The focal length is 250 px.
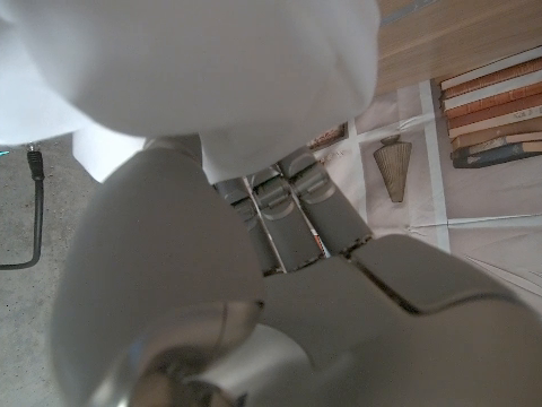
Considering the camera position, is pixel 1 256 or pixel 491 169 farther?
pixel 1 256

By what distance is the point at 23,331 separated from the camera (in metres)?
0.614

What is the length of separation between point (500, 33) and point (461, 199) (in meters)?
0.252

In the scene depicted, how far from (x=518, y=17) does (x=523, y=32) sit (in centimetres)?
5.6

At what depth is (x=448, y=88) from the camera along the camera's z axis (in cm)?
55.0

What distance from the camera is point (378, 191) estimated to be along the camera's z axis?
644 millimetres

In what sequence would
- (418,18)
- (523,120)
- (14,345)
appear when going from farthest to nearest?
(14,345) > (523,120) > (418,18)

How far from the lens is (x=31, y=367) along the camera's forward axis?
618 mm

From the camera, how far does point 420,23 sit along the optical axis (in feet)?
1.230

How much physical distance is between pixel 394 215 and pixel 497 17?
0.345m

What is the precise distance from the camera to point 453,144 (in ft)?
1.804

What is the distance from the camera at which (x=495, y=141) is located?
0.512m

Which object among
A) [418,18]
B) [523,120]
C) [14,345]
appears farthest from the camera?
[14,345]

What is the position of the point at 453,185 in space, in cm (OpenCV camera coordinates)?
(34.8, -3.0, 55.3)

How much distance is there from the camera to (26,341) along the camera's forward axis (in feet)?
2.024

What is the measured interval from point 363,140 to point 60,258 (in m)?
0.935

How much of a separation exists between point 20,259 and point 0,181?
0.217m

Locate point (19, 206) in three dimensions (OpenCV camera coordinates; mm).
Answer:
(-747, 7, 643)

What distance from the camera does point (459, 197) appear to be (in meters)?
0.549

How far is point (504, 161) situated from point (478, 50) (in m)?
0.178

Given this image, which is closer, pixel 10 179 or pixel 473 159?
pixel 473 159

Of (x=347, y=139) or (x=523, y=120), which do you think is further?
(x=347, y=139)

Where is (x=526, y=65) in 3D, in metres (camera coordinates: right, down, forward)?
(0.410, -0.206, 0.487)
